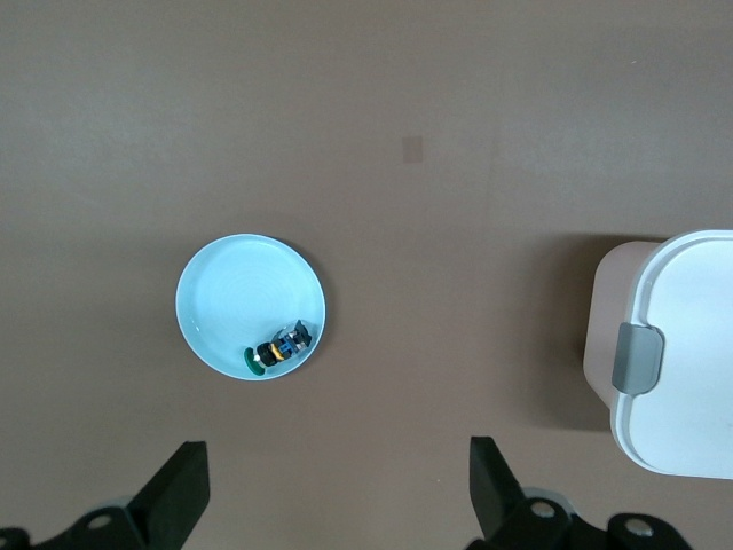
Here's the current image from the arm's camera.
### Distance from the light blue plate at (236, 298) to the green cap at (277, 350)? Tell me briefly.
I'd say 8.9 cm.

### How broad is the light blue plate? Tell me briefly.
Looks like 18.7 cm.

### The green cap and the white box: which one is nearer to the camera? Tell me briefly.
The white box, by the look of it.

